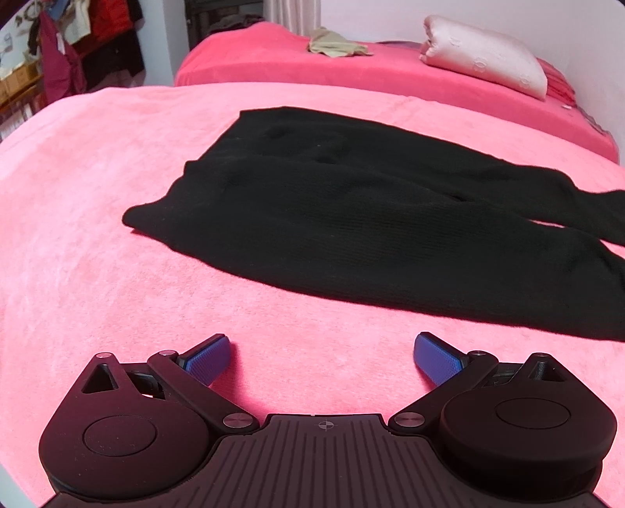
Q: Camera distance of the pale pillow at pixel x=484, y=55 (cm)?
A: It's about 68.9 centimetres away.
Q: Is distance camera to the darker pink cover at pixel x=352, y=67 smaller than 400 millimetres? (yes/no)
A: No
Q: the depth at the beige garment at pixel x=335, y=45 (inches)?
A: 33.9 inches or so.
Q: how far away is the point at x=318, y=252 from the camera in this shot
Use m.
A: 0.190 metres or so.
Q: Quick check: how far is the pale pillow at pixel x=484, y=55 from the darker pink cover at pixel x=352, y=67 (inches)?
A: Roughly 19.0 inches in a straight line.
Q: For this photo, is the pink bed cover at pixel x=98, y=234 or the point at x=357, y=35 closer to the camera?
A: It looks like the pink bed cover at pixel x=98, y=234 is nearer.
